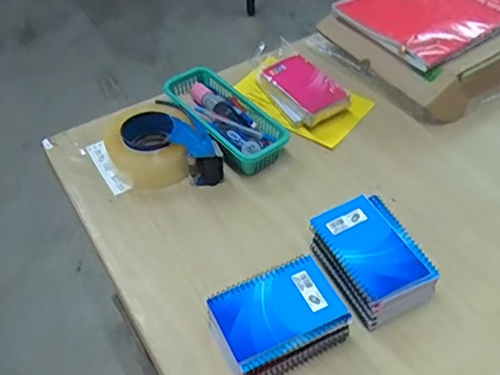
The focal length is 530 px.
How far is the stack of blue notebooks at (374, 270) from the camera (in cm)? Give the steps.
Endpoints: (335, 206), (407, 309)
Actual size ≈ 14.8 cm
Size in pixels = √((407 − 335)² + (309 − 206)²) = 126 px
Distance from the camera = focal length × actual size / size in pixels = 530 × 14.8 / 126 = 62.3 cm
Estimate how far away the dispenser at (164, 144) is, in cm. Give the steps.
Endpoints: (104, 143), (217, 143)
Actual size ≈ 16.1 cm
Size in pixels = 217 − 104 = 113 px
Distance from the camera = focal length × actual size / size in pixels = 530 × 16.1 / 113 = 75.5 cm
